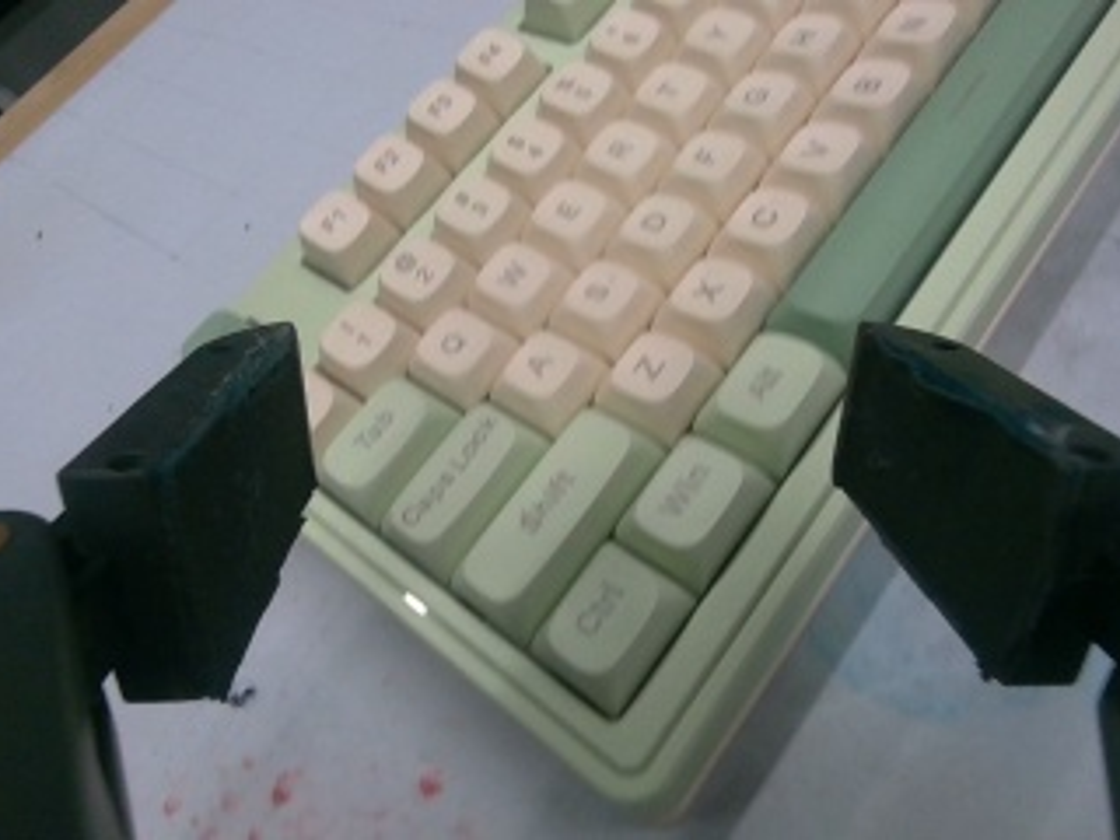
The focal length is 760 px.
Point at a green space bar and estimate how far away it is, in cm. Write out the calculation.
Location: (862, 274)
Endpoints: (900, 137), (979, 195)
Apparent span = √((979 − 900)² + (195 − 137)²) = 98 px
True span ≈ 1.8 cm
Distance from the camera = focal length × true span / apparent span = 760 × 1.8 / 98 = 14.0 cm
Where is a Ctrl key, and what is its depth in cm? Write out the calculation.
Location: (621, 614)
Endpoints: (571, 685), (651, 570)
Apparent span = √((651 − 571)² + (685 − 570)²) = 140 px
True span ≈ 2.1 cm
Distance from the camera = focal length × true span / apparent span = 760 × 2.1 / 140 = 11.4 cm
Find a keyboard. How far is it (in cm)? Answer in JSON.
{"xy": [687, 183], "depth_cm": 15.4}
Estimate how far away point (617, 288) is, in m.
0.146
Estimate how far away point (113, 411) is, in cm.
22.4
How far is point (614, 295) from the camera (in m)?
0.145
